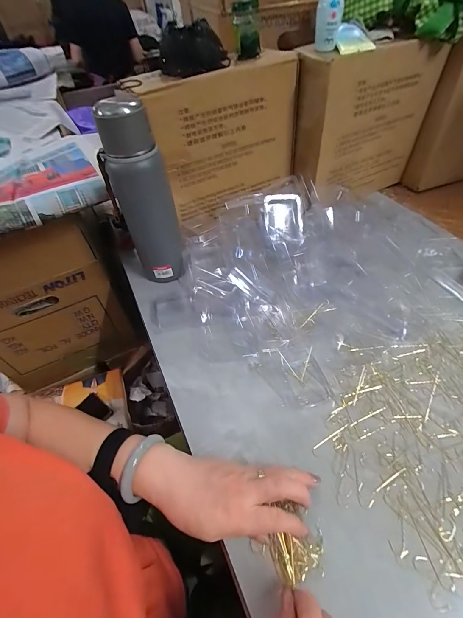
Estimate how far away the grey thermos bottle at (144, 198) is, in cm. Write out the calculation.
Edges: (109, 97), (172, 281)
Real size ≈ 30.0 cm
Size in pixels = √((172 - 109)² + (281 - 97)²) = 194 px
Focal length ≈ 300 px
Distance = focal length × real size / size in pixels = 300 × 30.0 / 194 = 46.4 cm
